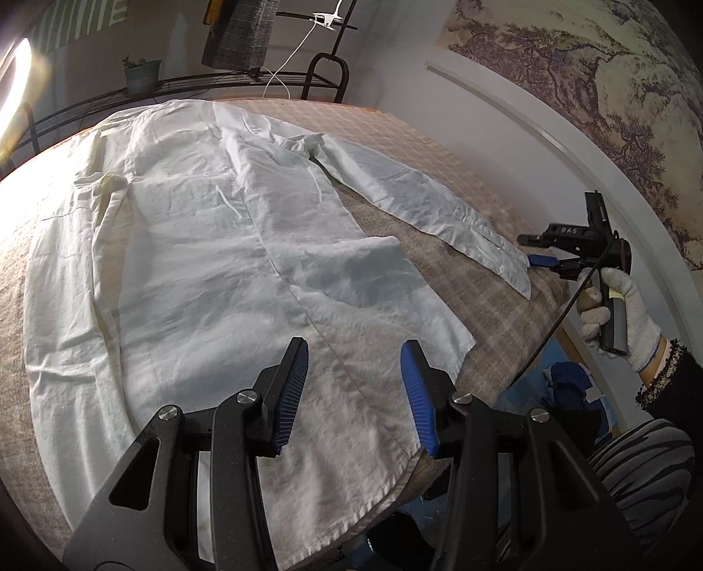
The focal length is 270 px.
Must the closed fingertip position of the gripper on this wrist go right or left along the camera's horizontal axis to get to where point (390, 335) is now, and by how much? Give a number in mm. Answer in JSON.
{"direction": "right", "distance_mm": 27}

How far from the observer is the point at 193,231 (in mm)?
177

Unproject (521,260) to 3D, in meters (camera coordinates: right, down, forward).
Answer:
(0.242, -0.029, 0.332)

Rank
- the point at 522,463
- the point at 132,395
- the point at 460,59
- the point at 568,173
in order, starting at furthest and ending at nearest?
the point at 460,59 > the point at 568,173 > the point at 132,395 > the point at 522,463

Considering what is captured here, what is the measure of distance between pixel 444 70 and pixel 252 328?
1.28m

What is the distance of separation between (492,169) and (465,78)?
41.3 cm

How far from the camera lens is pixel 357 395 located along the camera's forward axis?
0.15 m

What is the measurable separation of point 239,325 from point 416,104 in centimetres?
132.3

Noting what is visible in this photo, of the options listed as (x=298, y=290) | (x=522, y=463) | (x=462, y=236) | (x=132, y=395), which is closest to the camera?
(x=522, y=463)

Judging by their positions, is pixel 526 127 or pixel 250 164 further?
pixel 526 127

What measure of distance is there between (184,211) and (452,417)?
0.22m

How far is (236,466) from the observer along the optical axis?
0.162 ft

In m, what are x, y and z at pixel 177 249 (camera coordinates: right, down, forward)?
(-0.125, -0.022, 0.164)

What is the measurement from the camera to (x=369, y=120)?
1.690ft

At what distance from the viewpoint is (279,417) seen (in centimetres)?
7.4

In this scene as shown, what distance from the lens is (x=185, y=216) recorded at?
0.18 m

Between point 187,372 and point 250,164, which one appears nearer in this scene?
point 187,372

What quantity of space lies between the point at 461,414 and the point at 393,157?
409 millimetres

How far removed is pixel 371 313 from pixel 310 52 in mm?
1590

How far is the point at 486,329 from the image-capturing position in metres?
0.22

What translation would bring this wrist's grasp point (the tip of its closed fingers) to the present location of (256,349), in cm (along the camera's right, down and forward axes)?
(-5.5, 0.5, 1.5)

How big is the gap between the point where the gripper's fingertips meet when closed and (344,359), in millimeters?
35

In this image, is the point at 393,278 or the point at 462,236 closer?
the point at 393,278

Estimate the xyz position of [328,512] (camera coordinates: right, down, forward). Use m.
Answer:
(-0.012, 0.118, 0.100)

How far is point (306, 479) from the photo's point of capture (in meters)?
0.11

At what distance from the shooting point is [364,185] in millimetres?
303

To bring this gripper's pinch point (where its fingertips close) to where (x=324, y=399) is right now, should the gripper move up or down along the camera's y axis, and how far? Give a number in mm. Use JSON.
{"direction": "down", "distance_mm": 32}
